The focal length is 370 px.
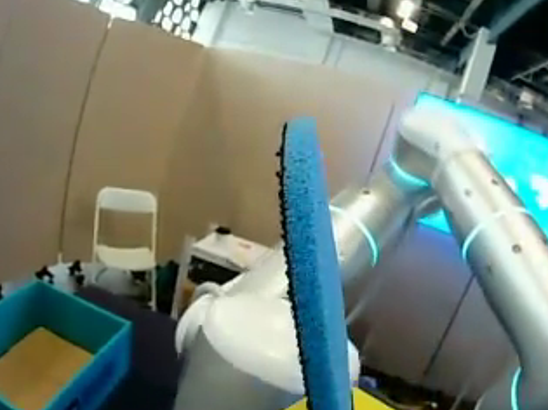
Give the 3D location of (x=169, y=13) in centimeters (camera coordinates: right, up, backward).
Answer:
(-209.8, 363.5, -611.6)

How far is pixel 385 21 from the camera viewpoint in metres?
5.963

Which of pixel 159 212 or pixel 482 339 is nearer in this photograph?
pixel 482 339

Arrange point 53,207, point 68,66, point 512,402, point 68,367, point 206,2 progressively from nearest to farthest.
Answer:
1. point 512,402
2. point 68,367
3. point 68,66
4. point 53,207
5. point 206,2

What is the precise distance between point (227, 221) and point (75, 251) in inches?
46.29

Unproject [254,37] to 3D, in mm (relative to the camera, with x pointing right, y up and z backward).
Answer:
(-509, 3459, -7057)

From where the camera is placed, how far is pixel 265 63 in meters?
2.411

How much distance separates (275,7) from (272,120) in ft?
18.666

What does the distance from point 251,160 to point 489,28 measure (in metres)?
4.747

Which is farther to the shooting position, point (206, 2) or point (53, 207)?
point (206, 2)

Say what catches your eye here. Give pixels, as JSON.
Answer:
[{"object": "insole", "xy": [314, 329]}]

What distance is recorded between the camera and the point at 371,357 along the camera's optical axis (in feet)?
7.284

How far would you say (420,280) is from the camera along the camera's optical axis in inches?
80.61

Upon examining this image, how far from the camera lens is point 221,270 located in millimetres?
1943

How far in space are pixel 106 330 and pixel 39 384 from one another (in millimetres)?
219

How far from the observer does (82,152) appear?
2256 millimetres

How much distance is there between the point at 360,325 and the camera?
87.11 inches

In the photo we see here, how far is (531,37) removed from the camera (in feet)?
14.131
